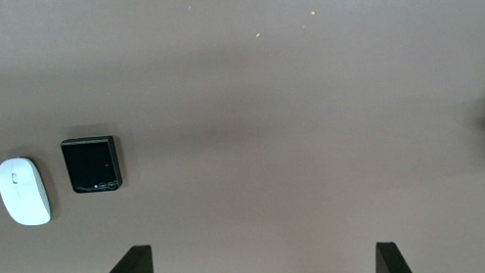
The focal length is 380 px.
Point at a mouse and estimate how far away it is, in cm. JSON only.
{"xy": [23, 191], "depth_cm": 55.1}
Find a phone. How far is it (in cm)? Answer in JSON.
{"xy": [91, 163], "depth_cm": 55.0}
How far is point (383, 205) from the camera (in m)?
0.592
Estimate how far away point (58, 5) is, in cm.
50.4
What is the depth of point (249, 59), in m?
0.527
